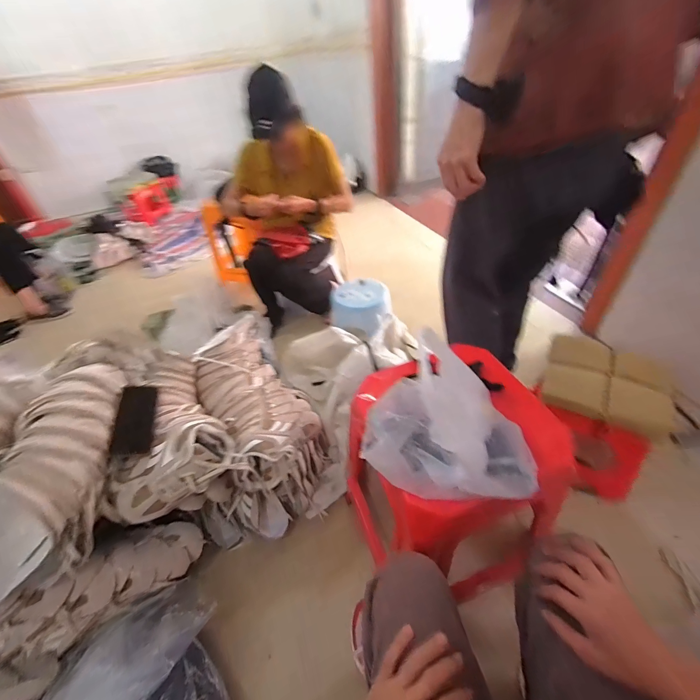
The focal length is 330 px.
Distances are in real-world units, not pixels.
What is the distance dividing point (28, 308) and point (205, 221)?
1233 millimetres

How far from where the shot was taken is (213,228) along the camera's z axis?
1.60m

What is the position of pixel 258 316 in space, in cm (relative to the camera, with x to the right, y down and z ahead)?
(-38.8, -14.3, 141.7)

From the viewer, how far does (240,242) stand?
5.569 ft

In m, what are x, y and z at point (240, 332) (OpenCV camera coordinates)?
(-0.319, -0.051, 0.971)

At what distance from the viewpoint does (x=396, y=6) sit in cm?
197.4

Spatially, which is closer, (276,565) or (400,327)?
(276,565)

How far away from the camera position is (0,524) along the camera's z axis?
648mm

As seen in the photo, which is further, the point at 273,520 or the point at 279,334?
the point at 279,334

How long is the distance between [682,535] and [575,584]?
81.8cm

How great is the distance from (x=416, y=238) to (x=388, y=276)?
1.234ft

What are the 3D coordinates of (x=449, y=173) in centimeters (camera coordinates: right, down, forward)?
(17.9, -31.7, 59.8)

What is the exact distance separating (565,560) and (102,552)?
33.58 inches

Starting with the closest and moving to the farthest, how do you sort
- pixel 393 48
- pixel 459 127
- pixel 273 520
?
pixel 459 127 → pixel 273 520 → pixel 393 48

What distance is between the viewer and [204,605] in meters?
0.69

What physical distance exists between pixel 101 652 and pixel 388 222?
100.99 inches

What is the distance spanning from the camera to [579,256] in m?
1.05

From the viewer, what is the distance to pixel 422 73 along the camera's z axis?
7.192ft

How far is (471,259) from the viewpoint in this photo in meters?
0.82

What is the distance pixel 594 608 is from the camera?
0.37 meters

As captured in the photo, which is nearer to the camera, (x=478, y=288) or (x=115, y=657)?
(x=115, y=657)

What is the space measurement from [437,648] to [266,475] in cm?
48.3

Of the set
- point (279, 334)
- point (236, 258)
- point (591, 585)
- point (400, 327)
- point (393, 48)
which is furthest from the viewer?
point (393, 48)
